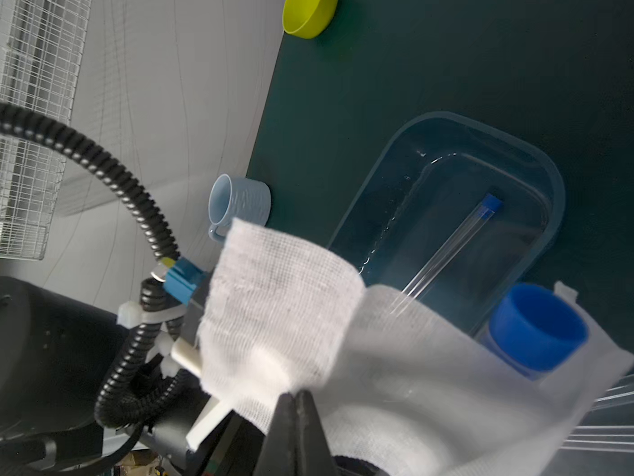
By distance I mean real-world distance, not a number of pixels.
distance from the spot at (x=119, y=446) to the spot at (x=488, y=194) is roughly 342 millimetres
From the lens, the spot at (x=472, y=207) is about 316 millimetres away.
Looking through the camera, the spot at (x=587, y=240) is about 256 millimetres away.
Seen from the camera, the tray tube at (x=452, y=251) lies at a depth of 322 millimetres.
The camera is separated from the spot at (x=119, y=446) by 164 millimetres.
